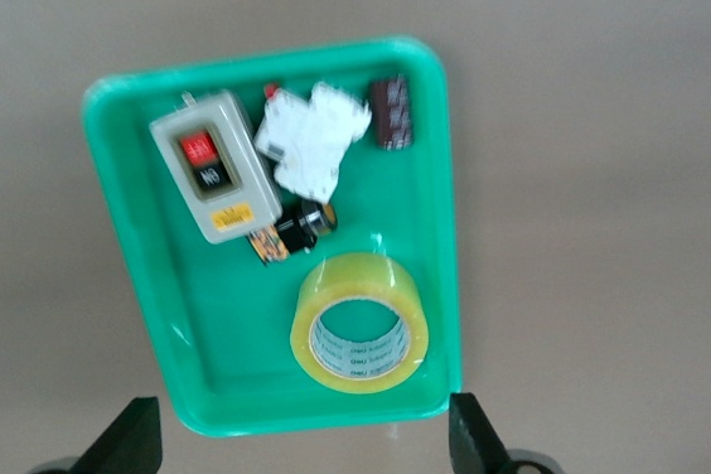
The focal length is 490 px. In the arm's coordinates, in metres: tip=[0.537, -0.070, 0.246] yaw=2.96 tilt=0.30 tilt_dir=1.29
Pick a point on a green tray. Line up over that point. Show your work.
Green tray: at (217, 309)
Spot straight below the gripper: (332, 194)
Offset right in the picture ≈ -0.108 m
Offset up in the picture ≈ -0.120 m
Picture right, in the arm's axes = (cos(yaw), sin(yaw)) = (cos(2.96), sin(2.96)) = (-0.984, 0.181)
Picture up, in the arm's axes = (-sin(yaw), cos(yaw)) = (-0.181, -0.984)
Move = offset right × picture right + offset up × picture up = -0.108 × (-0.984, 0.181) + (-0.120) × (-0.181, -0.984) = (0.128, 0.099) m
Goal = tip + move = (0.537, -0.070) + (0.128, 0.099) = (0.665, 0.029) m
Distance to move = √(0.128² + 0.099²) = 0.162 m
Lined up before the move (within 0.02 m)? 0.162 ≥ 0.02, so no
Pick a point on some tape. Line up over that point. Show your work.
Tape: at (372, 366)
Spot straight below the gripper: (332, 194)
Offset right in the picture ≈ 0.031 m
Offset up in the picture ≈ -0.157 m
Picture right, in the arm's axes = (cos(yaw), sin(yaw)) = (cos(2.96), sin(2.96)) = (-0.984, 0.181)
Picture up, in the arm's axes = (-sin(yaw), cos(yaw)) = (-0.181, -0.984)
Move = offset right × picture right + offset up × picture up = 0.031 × (-0.984, 0.181) + (-0.157) × (-0.181, -0.984) = (-0.002, 0.160) m
Goal = tip + move = (0.537, -0.070) + (-0.002, 0.160) = (0.535, 0.090) m
Distance to move = √((-0.002)² + 0.160²) = 0.160 m
Lined up before the move (within 0.02 m)? 0.160 ≥ 0.02, so no
